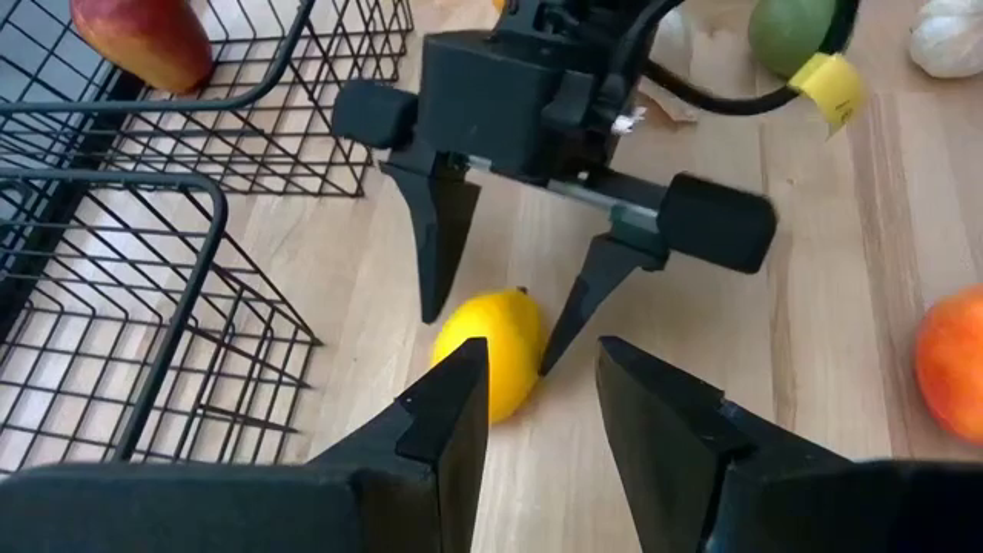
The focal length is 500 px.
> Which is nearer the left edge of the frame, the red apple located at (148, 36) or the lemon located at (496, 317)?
The red apple.
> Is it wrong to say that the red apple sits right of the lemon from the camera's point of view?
Yes.
